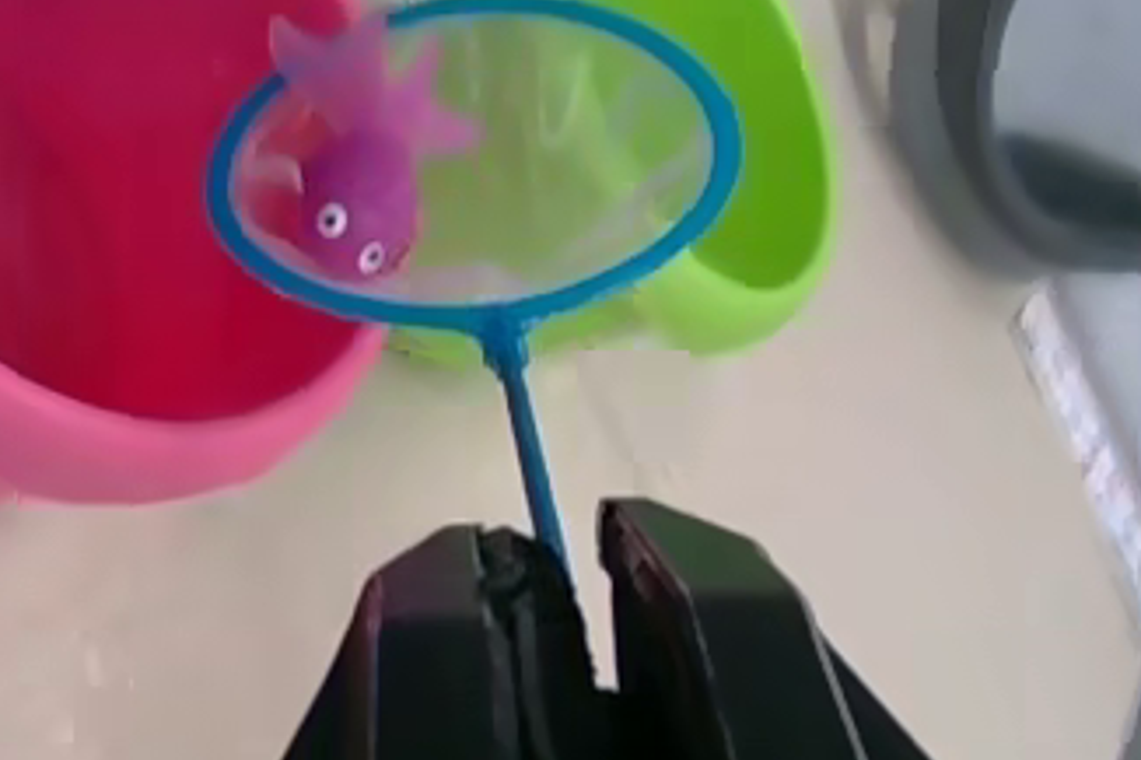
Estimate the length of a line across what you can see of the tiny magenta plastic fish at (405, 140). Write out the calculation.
Actual size ≈ 2.4 cm
Opposite edges: (309, 152), (476, 132)
Apparent size = sqrt((476 - 309)^2 + (152 - 132)^2) = 168 px
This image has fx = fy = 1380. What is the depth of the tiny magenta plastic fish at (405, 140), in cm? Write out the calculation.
Distance from the camera = focal length * actual size / apparent size = 1380 * 2.4 / 168 = 19.7 cm
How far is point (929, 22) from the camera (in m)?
0.593
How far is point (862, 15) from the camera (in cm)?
62.0
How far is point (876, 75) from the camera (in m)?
0.610
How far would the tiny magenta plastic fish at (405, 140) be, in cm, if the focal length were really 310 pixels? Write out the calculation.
Distance from the camera = focal length * actual size / apparent size = 310 * 2.4 / 168 = 4.4 cm
